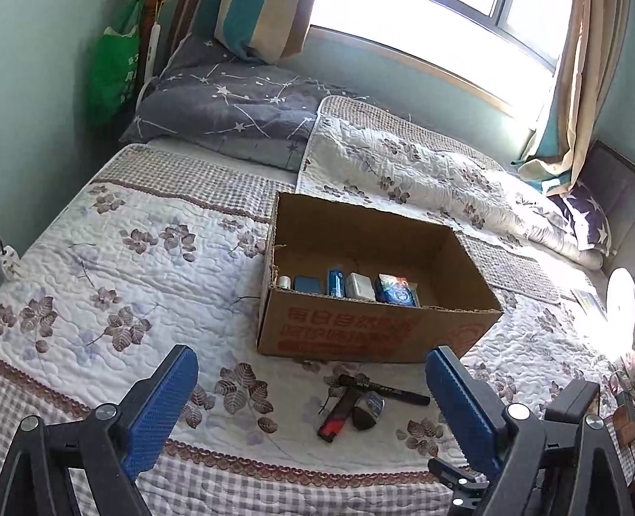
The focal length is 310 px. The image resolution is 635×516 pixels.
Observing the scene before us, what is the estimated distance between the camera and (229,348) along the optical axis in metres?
0.361

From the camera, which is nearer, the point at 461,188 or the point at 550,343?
the point at 550,343

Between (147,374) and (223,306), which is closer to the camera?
(147,374)

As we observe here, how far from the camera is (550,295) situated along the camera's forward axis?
701mm

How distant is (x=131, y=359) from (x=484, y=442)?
363 millimetres

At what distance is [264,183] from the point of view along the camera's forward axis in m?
0.699

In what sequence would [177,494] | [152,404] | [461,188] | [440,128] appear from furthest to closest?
[440,128]
[461,188]
[177,494]
[152,404]

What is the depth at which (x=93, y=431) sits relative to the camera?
0.190ft

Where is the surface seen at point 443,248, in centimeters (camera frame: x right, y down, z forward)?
(23.6, -1.9, 54.2)

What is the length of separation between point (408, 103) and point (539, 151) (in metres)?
0.676

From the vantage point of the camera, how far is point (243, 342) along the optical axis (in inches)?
14.79

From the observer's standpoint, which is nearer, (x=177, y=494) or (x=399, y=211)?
(x=177, y=494)

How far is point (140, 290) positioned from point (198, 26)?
103.6 cm

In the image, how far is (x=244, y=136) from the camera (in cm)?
75.1

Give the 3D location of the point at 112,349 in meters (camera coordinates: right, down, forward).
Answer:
(-0.248, 0.111, 0.298)

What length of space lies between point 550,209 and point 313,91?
3.403 feet

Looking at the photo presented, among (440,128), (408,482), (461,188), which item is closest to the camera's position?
(408,482)

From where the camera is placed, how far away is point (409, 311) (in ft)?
1.086

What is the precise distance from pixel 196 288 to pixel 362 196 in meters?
0.508

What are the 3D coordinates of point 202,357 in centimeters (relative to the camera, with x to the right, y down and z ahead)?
(-13.9, 12.0, 33.7)

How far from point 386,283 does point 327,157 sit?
0.448m

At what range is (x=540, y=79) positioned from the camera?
106.9 cm

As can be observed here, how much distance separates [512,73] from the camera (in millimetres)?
1087
